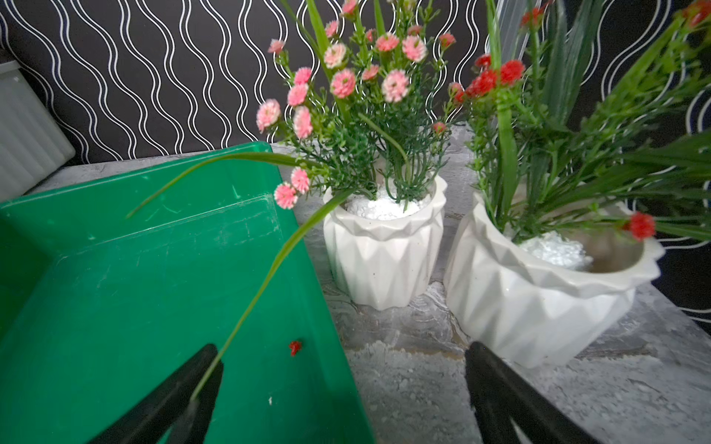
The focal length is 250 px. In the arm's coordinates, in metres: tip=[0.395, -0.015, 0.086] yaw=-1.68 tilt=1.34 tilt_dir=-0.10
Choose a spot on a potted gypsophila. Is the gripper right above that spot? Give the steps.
Potted gypsophila: pixel (539, 201)
Where the gripper would land: (349, 375)
Offset right in the picture ≈ 0.111 m
Offset up in the picture ≈ 0.077 m
Picture right, in the arm's axes = (cos(yaw), sin(yaw)) = (cos(-1.68), sin(-1.68)) = (-0.109, -0.994)
Picture up, in the arm's axes = (-sin(yaw), cos(yaw)) = (0.994, -0.109)
Move = offset right * picture right + offset up * picture up = 0.111 * (-0.109, -0.994) + 0.077 * (0.994, -0.109) = (0.064, -0.119) m
Goal = tip + move = (0.395, -0.015) + (0.064, -0.119) = (0.459, -0.134) m
Distance to move = sqrt(0.064^2 + (-0.119)^2) = 0.135 m
Lined up (within 0.02 m)? 0.135 >= 0.02, so no
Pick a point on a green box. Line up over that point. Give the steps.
Green box: pixel (119, 292)
Where the gripper would land: (349, 375)
Offset right in the picture ≈ -0.206 m
Offset up in the picture ≈ 0.088 m
Picture right, in the arm's axes = (cos(yaw), sin(yaw)) = (cos(-1.68), sin(-1.68)) = (-0.109, -0.994)
Picture up, in the arm's axes = (-sin(yaw), cos(yaw)) = (0.994, -0.109)
Move = offset right * picture right + offset up * picture up = -0.206 * (-0.109, -0.994) + 0.088 * (0.994, -0.109) = (0.110, 0.195) m
Goal = tip + move = (0.395, -0.015) + (0.110, 0.195) = (0.505, 0.180) m
Distance to move = sqrt(0.110^2 + 0.195^2) = 0.224 m
Lined up to begin with (within 0.02 m)? 0.224 >= 0.02, so no
